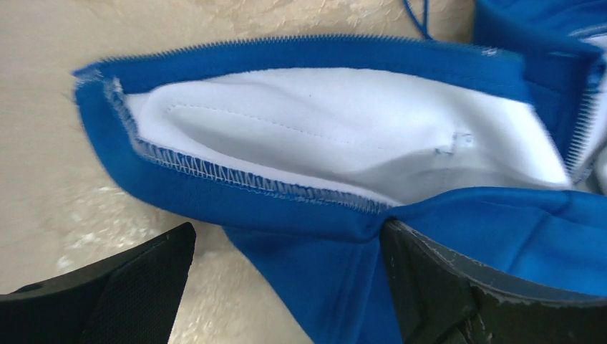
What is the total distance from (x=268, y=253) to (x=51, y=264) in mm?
110

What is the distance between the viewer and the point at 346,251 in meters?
0.170

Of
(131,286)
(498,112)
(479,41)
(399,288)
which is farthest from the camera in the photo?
(479,41)

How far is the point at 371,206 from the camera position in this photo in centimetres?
15.8

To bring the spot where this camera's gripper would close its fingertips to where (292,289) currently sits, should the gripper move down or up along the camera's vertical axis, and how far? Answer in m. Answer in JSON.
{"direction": "down", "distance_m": 0.042}

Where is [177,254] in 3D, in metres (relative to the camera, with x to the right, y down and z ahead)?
(-0.050, 0.031, 0.119)

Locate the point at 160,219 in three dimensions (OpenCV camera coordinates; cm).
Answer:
(-8.0, 2.5, 16.8)

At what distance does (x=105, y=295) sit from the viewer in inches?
2.99

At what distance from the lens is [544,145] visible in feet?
0.494

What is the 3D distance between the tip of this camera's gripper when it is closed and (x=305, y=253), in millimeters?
32

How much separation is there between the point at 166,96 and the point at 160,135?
20mm

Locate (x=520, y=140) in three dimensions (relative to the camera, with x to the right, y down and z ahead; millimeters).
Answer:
(105, -16, 151)

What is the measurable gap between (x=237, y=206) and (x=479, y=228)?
4.99 inches

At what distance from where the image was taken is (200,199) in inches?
5.27

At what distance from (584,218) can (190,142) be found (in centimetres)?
20.0

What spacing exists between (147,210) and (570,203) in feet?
0.724

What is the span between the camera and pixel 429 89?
0.157 meters

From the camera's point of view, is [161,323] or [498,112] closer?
[161,323]

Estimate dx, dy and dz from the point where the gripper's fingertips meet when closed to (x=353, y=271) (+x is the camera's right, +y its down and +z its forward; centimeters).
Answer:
(3.3, 3.0, 2.2)

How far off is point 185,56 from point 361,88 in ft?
0.307

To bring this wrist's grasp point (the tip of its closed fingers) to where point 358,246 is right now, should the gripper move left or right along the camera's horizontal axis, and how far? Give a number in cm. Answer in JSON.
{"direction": "right", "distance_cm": 3.5}

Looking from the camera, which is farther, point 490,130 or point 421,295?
point 490,130

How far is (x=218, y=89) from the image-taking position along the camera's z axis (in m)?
0.150

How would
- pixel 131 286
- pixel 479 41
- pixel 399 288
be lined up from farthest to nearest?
pixel 479 41
pixel 399 288
pixel 131 286

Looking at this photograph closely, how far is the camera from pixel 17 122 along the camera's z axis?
0.148 meters

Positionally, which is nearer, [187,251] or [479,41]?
[187,251]

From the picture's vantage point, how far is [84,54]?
0.155 metres
